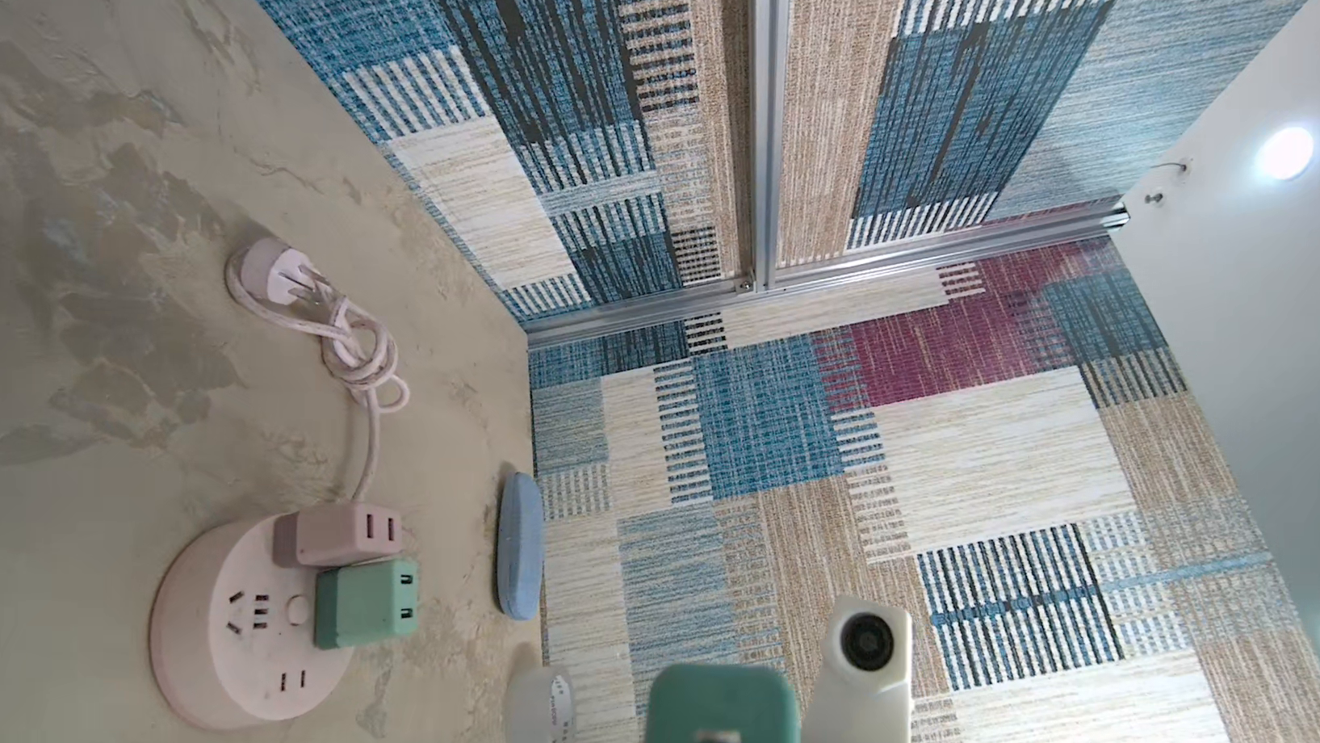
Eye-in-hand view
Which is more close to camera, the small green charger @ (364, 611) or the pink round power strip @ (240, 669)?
the pink round power strip

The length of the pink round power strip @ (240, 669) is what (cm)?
9.3 centimetres

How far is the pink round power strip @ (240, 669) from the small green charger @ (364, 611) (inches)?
2.2 inches

